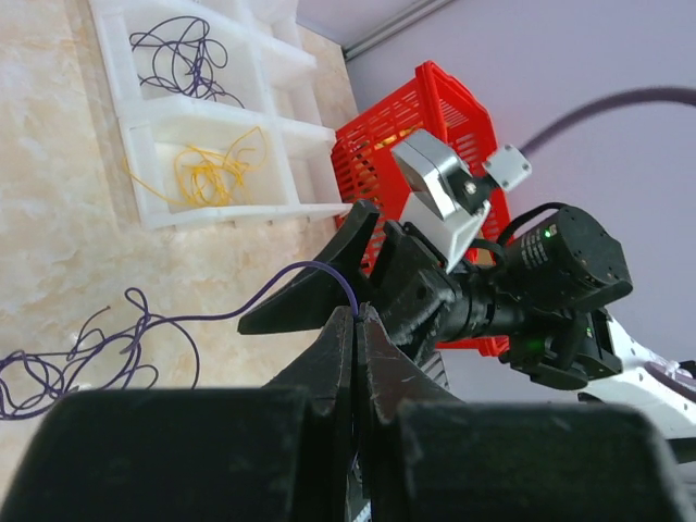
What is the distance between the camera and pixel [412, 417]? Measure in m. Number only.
0.034

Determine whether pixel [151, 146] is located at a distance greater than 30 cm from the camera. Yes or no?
yes

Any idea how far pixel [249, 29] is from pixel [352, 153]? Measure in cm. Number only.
24.7

